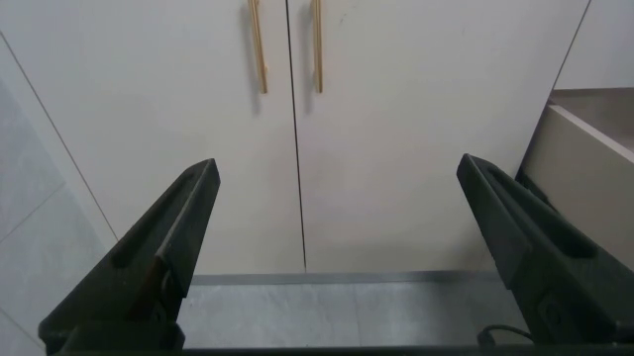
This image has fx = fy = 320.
**Guess how far the white cabinet doors at pixel [397, 129] is from the lens. A rough figure will do.**
54 centimetres or so.

**how far away is the spot at pixel [142, 26] from the camera in this shot
A rough figure will do.**
I'd estimate 44 centimetres.

**Tell me the distance from the camera to the spot at pixel [11, 134]. A rough figure will do.**
Roughly 49 centimetres.

**Next: the spot at pixel [470, 222] or the spot at pixel [93, 158], which is closer to the camera?**
The nearer one is the spot at pixel [93, 158].

